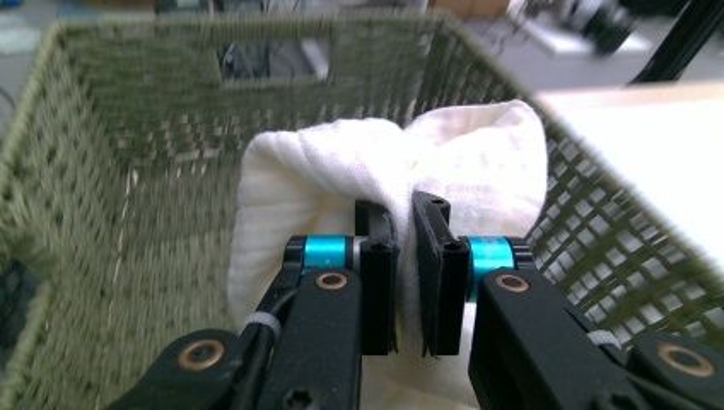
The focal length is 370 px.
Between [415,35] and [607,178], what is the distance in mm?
182

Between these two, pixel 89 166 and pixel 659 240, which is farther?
pixel 89 166

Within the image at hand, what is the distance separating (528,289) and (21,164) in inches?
7.51

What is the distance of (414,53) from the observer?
0.980 feet

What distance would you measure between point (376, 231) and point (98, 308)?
0.665ft

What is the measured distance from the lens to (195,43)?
0.805 ft

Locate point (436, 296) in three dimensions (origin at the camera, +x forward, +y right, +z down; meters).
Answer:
(0.081, 0.016, 0.020)

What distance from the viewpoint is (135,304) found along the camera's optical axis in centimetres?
22.6

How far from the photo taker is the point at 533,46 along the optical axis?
209.5cm

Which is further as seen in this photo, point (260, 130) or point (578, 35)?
point (578, 35)

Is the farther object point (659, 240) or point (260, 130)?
point (260, 130)

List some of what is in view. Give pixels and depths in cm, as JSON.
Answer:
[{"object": "basket wall", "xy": [128, 128], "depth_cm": 27.2}, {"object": "cloth", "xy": [325, 161], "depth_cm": 10.6}]

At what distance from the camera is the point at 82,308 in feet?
0.619

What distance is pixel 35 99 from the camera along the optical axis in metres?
0.171

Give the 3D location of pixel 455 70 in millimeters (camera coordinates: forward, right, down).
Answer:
(274, 69, -99)

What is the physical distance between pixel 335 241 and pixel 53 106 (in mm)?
194

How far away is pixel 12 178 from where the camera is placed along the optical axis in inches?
5.62

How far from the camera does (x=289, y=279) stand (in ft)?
0.254
